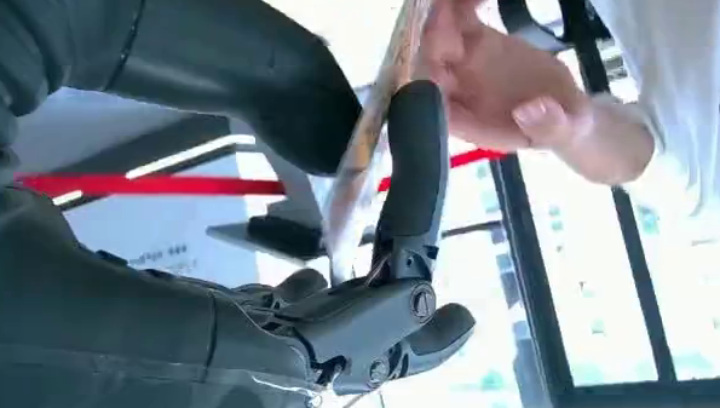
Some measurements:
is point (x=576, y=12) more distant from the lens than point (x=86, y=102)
nope

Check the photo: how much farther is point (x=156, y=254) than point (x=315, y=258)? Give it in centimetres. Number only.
228

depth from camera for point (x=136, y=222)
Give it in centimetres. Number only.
357

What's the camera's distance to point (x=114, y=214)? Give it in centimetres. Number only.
364

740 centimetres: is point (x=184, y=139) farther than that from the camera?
nope

